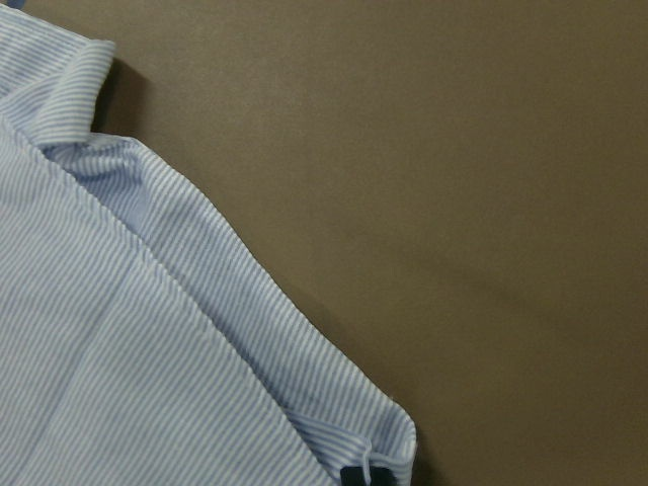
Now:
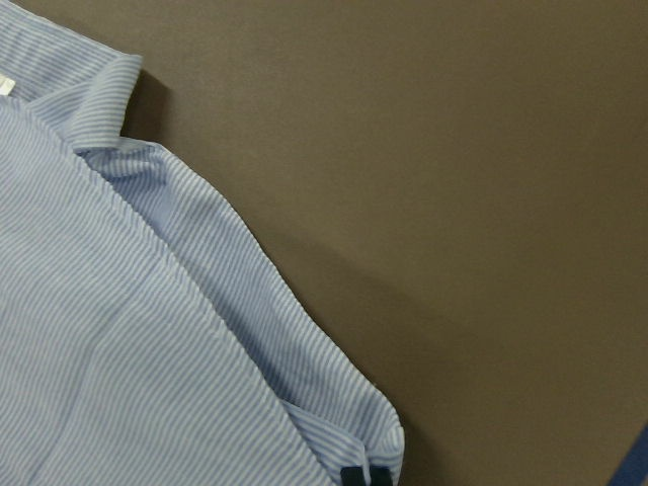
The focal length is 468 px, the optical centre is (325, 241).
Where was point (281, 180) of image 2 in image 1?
[382, 205]
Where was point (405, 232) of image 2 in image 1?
[543, 272]
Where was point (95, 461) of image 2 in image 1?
out of view
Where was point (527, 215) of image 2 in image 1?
out of view
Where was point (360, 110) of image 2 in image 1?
[481, 120]
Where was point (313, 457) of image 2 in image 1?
moved
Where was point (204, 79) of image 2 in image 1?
[286, 85]
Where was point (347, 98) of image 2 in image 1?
[463, 106]
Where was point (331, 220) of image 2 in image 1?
[446, 255]
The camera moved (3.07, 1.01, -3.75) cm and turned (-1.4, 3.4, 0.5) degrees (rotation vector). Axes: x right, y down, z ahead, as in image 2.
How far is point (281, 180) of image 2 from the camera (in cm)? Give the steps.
Match in image 1: (382, 205)
Lens distortion: small
Corrected for the turn = (382, 205) rotated by (1.4, -3.4, -0.5) degrees = (354, 193)
Shift in x = 354 - 281 = 73 px
Pixels from centre = 354 - 325 = 29 px
Depth = (focal length · move right - pixels from centre · move ahead) / shift = (468 · 3.07 - 29 · (-3.75)) / 73 = (1436.76 - (-108.75)) / 73 = 1545.51 / 73 = 21.2 cm
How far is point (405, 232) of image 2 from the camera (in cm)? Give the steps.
Match in image 1: (543, 272)
Lens distortion: small
Corrected for the turn = (543, 272) rotated by (1.4, -3.4, -0.5) degrees = (510, 258)
Shift in x = 510 - 405 = 105 px
Pixels from centre = 510 - 325 = 185 px
Depth = (focal length · move right - pixels from centre · move ahead) / shift = (468 · 3.07 - 185 · (-3.75)) / 105 = (1436.76 - (-693.75)) / 105 = 2130.51 / 105 = 20.3 cm
